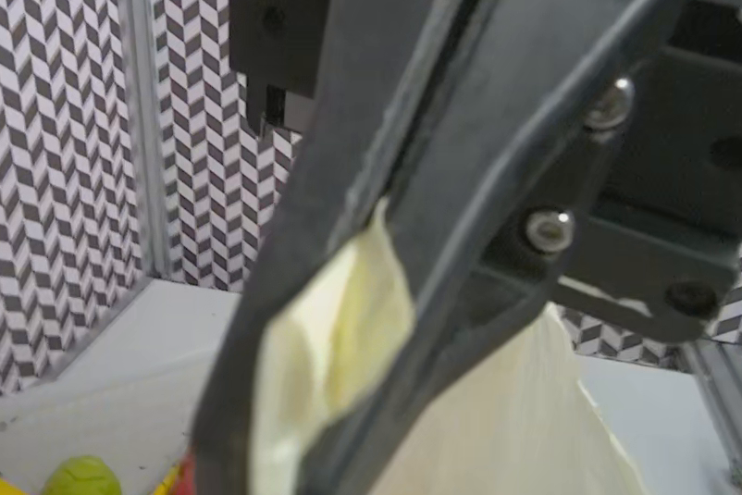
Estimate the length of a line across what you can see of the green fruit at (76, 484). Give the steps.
Actual span ≈ 5.6 cm
Edges: (45, 484), (119, 484)
Span in the image = 119 - 45 = 74 px
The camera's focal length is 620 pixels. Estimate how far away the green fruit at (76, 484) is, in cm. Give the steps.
Distance = focal length × actual span / span in the image = 620 × 5.6 / 74 = 46.9 cm
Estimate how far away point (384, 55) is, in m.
0.07
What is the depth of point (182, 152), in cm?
87.4
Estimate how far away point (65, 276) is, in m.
0.75
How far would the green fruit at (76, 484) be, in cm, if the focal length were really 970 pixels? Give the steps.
Distance = focal length × actual span / span in the image = 970 × 5.6 / 74 = 73.4 cm
